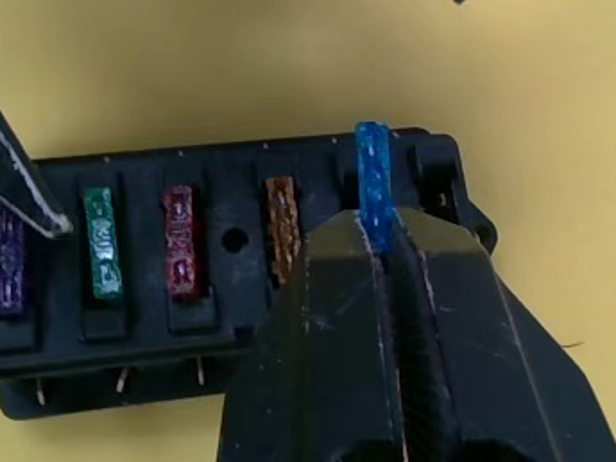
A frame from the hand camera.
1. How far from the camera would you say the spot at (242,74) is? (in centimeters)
Depth: 15.9 centimeters.
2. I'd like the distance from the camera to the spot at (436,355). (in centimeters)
About 6.7 centimeters from the camera.
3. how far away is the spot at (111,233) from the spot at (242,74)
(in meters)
That's roughly 0.050 meters.
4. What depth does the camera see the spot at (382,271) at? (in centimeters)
Maybe 7.8 centimeters.
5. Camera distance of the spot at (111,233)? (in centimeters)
Around 13.2 centimeters.
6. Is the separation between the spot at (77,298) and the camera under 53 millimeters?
No
